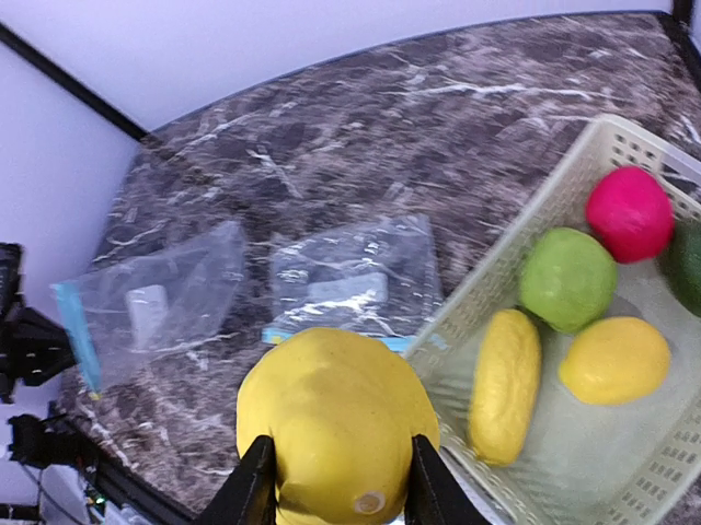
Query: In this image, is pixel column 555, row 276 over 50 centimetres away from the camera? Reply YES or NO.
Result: NO
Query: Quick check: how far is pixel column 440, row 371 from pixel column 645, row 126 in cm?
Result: Close to 33.8 centimetres.
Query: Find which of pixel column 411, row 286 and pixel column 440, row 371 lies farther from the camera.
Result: pixel column 411, row 286
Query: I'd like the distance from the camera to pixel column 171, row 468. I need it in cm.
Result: Depth: 41.2 centimetres.
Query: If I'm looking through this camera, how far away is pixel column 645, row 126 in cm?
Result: 28.9 centimetres.
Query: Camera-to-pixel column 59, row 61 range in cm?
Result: Its depth is about 63.6 centimetres.
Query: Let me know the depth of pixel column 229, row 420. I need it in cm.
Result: 40.0 centimetres.
